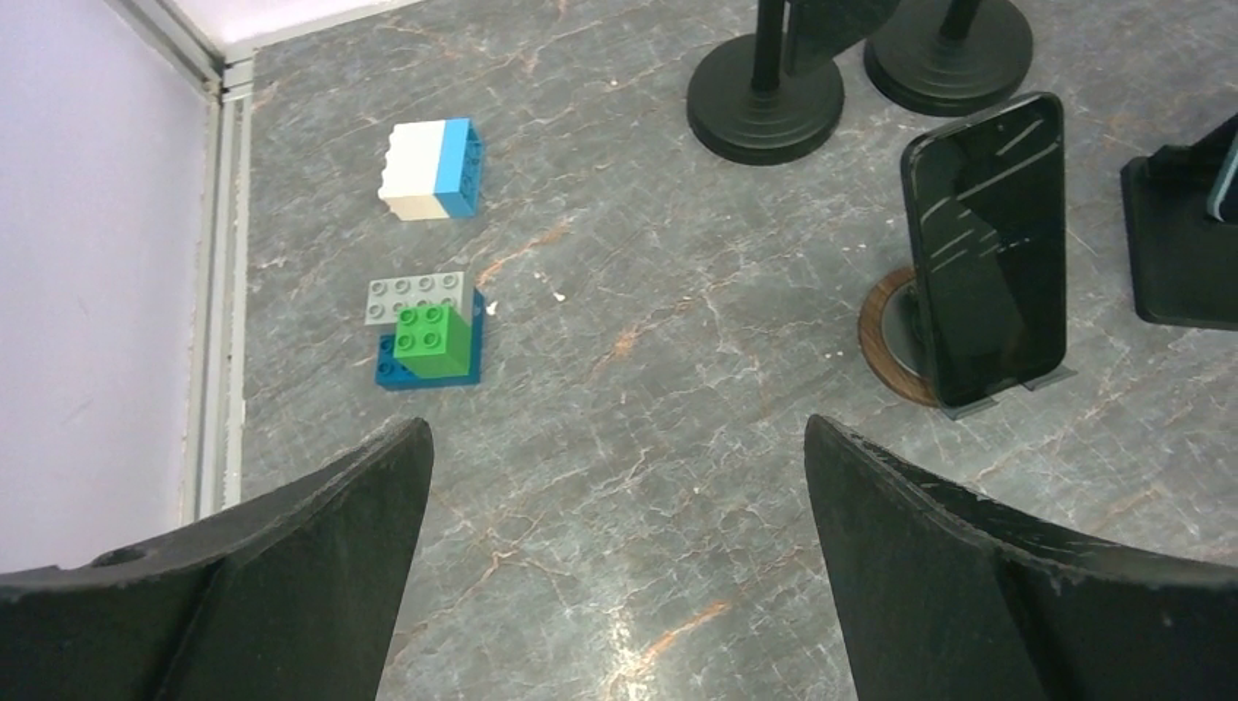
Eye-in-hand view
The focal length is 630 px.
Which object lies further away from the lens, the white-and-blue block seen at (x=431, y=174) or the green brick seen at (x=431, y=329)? white-and-blue block
